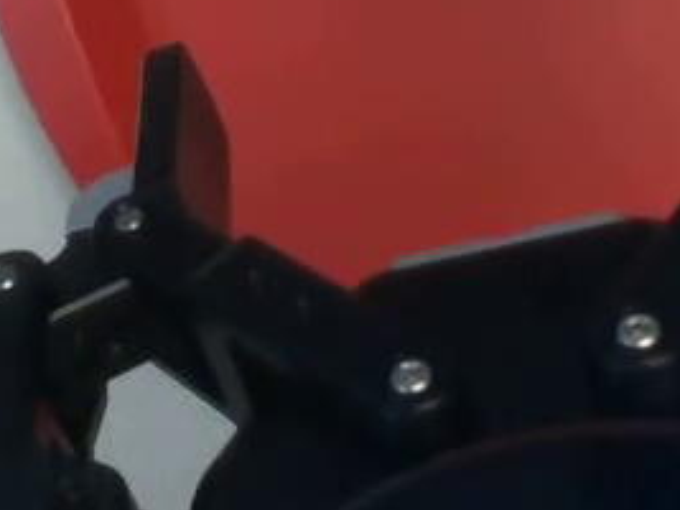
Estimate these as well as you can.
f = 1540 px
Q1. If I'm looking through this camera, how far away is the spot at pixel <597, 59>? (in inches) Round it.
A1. around 18in

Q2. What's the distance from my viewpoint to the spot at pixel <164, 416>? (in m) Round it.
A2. around 0.51m

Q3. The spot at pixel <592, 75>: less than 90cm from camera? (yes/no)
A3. yes

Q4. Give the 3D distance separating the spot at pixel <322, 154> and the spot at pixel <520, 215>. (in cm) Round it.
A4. around 6cm

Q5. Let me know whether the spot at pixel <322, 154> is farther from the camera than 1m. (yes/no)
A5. no

